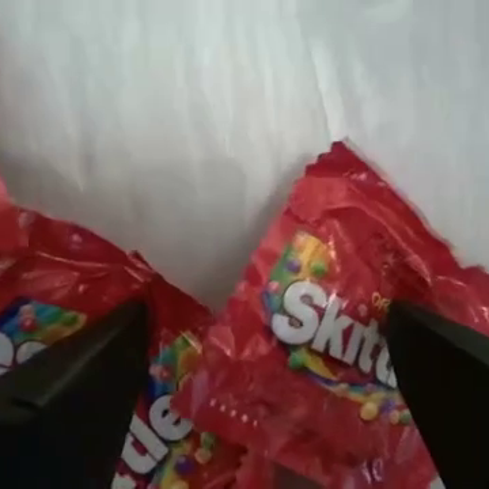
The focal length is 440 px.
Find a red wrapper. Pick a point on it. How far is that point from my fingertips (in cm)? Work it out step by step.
Where the fingertips would meet: pixel (276, 319), depth ≈ 10.9 cm
Red wrapper: pixel (296, 372), depth ≈ 10.0 cm
Ahead = object depth − fingertip depth = 10.0 − 10.9 = -0.9 cm
Right of the fingertips ≈ 0.4 cm
Down from the fingertips ≈ 1.1 cm
Distance = √(ahead² + right² + down²) = √((-0.9)² + 0.4² + 1.1²) = 1.5 cm
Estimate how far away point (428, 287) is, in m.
0.10
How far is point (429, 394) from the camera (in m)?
0.09
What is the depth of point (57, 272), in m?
0.10
